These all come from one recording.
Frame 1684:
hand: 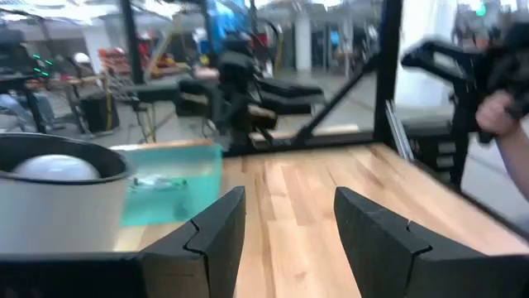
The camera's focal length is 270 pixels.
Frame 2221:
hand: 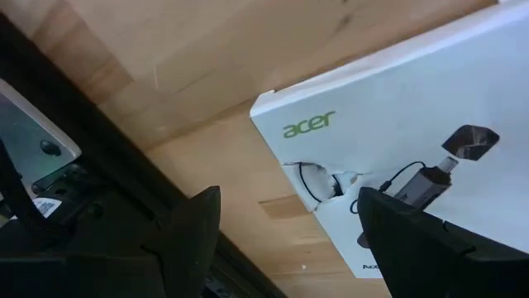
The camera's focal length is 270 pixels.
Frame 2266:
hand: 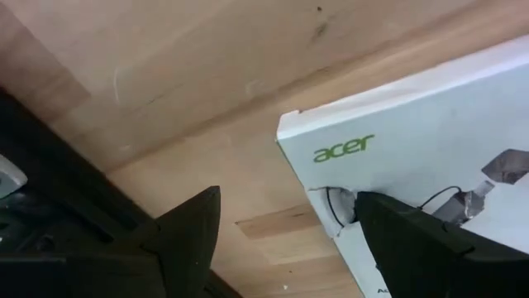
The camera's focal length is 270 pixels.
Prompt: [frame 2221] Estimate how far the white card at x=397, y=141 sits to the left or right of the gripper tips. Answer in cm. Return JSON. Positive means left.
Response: {"left_cm": -3.7}

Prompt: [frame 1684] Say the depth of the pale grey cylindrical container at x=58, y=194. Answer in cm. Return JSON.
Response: {"result_cm": 16.6}

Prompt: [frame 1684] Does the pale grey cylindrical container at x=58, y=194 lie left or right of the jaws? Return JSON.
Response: {"result": "left"}

